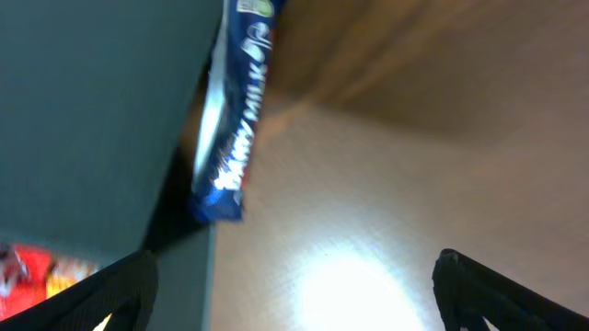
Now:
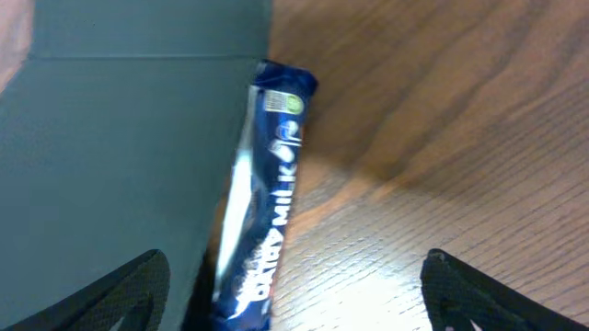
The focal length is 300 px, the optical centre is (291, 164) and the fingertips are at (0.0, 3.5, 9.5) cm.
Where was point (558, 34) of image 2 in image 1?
out of view
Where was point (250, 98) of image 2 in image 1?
[225, 2]
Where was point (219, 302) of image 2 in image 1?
[197, 192]
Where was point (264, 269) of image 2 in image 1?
[236, 160]
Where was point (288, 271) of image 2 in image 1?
[259, 170]
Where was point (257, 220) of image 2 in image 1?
[230, 117]
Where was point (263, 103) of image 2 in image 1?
[236, 4]
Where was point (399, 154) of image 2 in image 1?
[363, 61]
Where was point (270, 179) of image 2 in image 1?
[241, 78]
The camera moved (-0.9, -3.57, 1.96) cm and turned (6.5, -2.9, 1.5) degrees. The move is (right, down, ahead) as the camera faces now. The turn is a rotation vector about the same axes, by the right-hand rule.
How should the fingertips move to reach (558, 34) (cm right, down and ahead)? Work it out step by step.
Match in image 1: out of view, so can't triangulate
Depth ≈ 13.6 cm
Right of the camera = (x − centre x) × depth / focal length = (558 − 291) × 13.6 / 300 = 12.1 cm
Down from the camera = (y − centre y) × depth / focal length = (34 − 164) × 13.6 / 300 = -5.9 cm
From the fingertips = (right, down, depth) − fingertips = (12.1, -5.9, 13.6) − (0.0, 3.5, 9.5) = (12.1, -9.4, 4.1) cm
If I closed now, would that point be between the fingertips? no
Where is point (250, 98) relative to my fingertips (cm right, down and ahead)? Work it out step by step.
Match in image 1: (225, 2)
Lens distortion: small
Without the rotation = (225, 2) rotated by (-6.5, 2.9, -1.5) degrees = (240, 46)
Disparity in y = 46 − 98 = -52 px
Pixels from centre = 46 − 164 = -118 px
Depth = (focal length × move down − pixels from centre × move ahead) / disparity = (300 × (-3.57) − (-118) × 1.96) / (-52) = (-1071 − (-231.28)) / (-52) = -839.72 / (-52) = 16.1 cm
Right of the camera = (x − centre x) × depth / focal length = (250 − 291) × 16.1 / 300 = -2.2 cm
Down from the camera = (y − centre y) × depth / focal length = (98 − 164) × 16.1 / 300 = -3.5 cm
From the fingertips = (right, down, depth) − fingertips = (-2.2, -3.5, 16.1) − (0.0, 3.5, 9.5) = (-2.2, -7.0, 6.6) cm
If I closed now, would that point be between the fingertips? no
